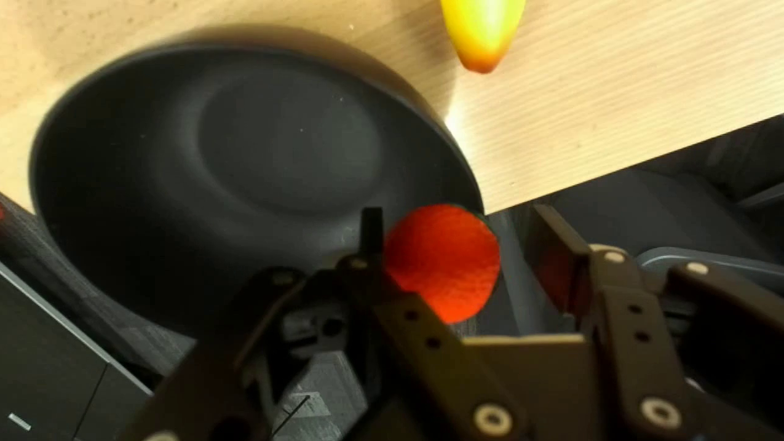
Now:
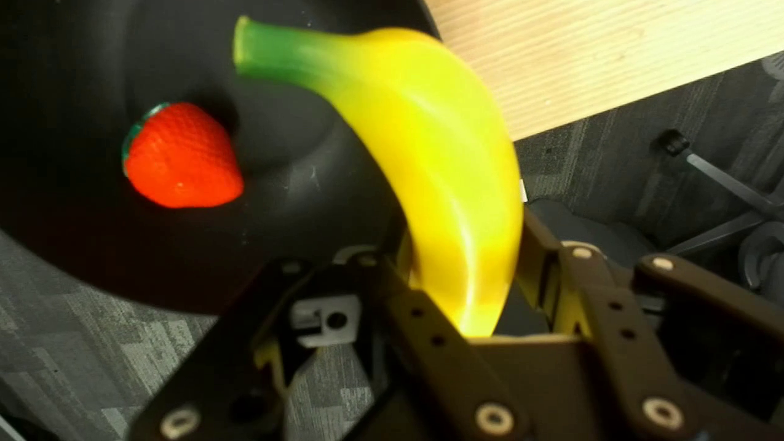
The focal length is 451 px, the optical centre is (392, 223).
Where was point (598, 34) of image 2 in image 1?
[553, 131]
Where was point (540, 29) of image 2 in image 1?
[497, 132]
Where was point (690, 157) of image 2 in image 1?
hidden
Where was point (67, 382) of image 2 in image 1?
[168, 336]
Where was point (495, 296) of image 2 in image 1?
hidden
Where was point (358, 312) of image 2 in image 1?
on the gripper
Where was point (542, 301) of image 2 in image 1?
on the gripper
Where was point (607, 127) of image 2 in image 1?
hidden
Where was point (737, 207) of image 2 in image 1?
out of view
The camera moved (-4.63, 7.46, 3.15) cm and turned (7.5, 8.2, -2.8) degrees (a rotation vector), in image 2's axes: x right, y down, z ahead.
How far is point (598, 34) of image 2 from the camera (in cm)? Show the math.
Match in image 1: (553, 131)
Lens distortion: small
Without the rotation = (553, 131) rotated by (-7.5, -8.2, 2.8) degrees = (484, 200)
Parallax in y = 200 - 34 = 166 px
Pixels from centre = 200 - 223 = -23 px
Depth = (focal length · move down - pixels from centre · move ahead) / parallax = (451 · 7.46 - (-23) · 3.15) / 166 = (3364.46 - (-72.45)) / 166 = 3436.91 / 166 = 20.7 cm
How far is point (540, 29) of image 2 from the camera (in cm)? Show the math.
Match in image 1: (497, 132)
Lens distortion: small
Without the rotation = (497, 132) rotated by (-7.5, -8.2, 2.8) degrees = (432, 197)
Parallax in y = 197 - 29 = 168 px
Pixels from centre = 197 - 223 = -26 px
Depth = (focal length · move down - pixels from centre · move ahead) / parallax = (451 · 7.46 - (-26) · 3.15) / 168 = (3364.46 - (-81.9)) / 168 = 3446.36 / 168 = 20.5 cm
